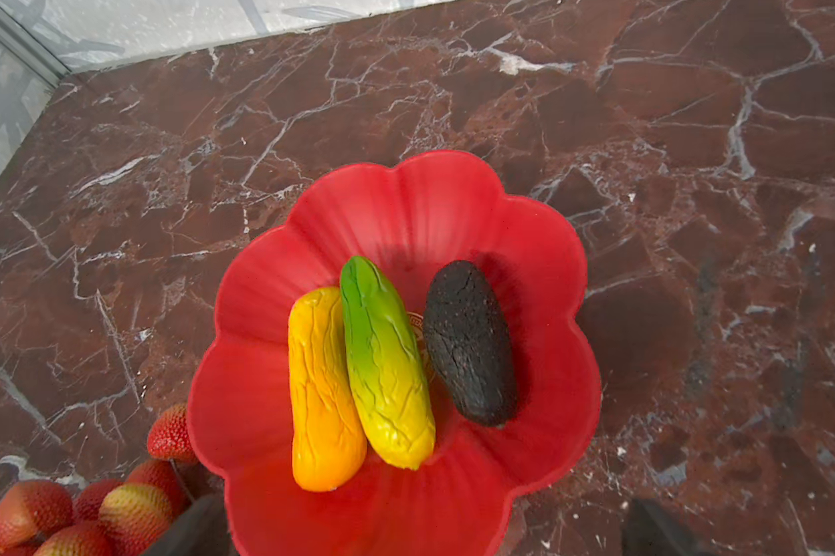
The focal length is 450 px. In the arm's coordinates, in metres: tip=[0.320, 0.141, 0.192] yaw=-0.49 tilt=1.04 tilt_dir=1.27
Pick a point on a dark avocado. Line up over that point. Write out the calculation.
Dark avocado: pixel (466, 328)
Going straight down, the gripper lands at: (509, 533)
Error right in the picture ≈ -0.014 m
Error up in the picture ≈ 0.094 m
Picture right, in the arm's axes = (cos(yaw), sin(yaw)) = (cos(-0.49), sin(-0.49)) = (0.882, -0.471)
Picture up, in the arm's axes = (-sin(yaw), cos(yaw)) = (0.471, 0.882)
Move = error right × picture right + error up × picture up = -0.014 × (0.882, -0.471) + 0.094 × (0.471, 0.882) = (0.032, 0.090) m
Goal = tip + move = (0.320, 0.141) + (0.032, 0.090) = (0.352, 0.231) m
Length of the move = √(0.032² + 0.090²) = 0.096 m
Lined up before the move (within 0.02 m)? 0.096 ≥ 0.02, so no
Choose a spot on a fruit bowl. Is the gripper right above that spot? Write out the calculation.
Fruit bowl: pixel (412, 528)
Going straight down, the gripper lands at: (509, 533)
Error right in the picture ≈ -0.054 m
Error up in the picture ≈ 0.003 m
Picture right, in the arm's axes = (cos(yaw), sin(yaw)) = (cos(-0.49), sin(-0.49)) = (0.882, -0.471)
Picture up, in the arm's axes = (-sin(yaw), cos(yaw)) = (0.471, 0.882)
Move = error right × picture right + error up × picture up = -0.054 × (0.882, -0.471) + 0.003 × (0.471, 0.882) = (-0.046, 0.028) m
Goal = tip + move = (0.320, 0.141) + (-0.046, 0.028) = (0.274, 0.169) m
Length of the move = √((-0.046)² + 0.028²) = 0.054 m
Lined up (within 0.02 m)? 0.054 ≥ 0.02, so no
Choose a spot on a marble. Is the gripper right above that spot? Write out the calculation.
Marble: pixel (791, 125)
Going straight down, the gripper lands at: (509, 533)
Error right in the picture ≈ 0.207 m
Error up in the picture ≈ 0.220 m
Picture right, in the arm's axes = (cos(yaw), sin(yaw)) = (cos(-0.49), sin(-0.49)) = (0.882, -0.471)
Picture up, in the arm's axes = (-sin(yaw), cos(yaw)) = (0.471, 0.882)
Move = error right × picture right + error up × picture up = 0.207 × (0.882, -0.471) + 0.220 × (0.471, 0.882) = (0.286, 0.097) m
Goal = tip + move = (0.320, 0.141) + (0.286, 0.097) = (0.606, 0.238) m
Length of the move = √(0.286² + 0.097²) = 0.302 m
Lined up (within 0.02 m)? 0.302 ≥ 0.02, so no
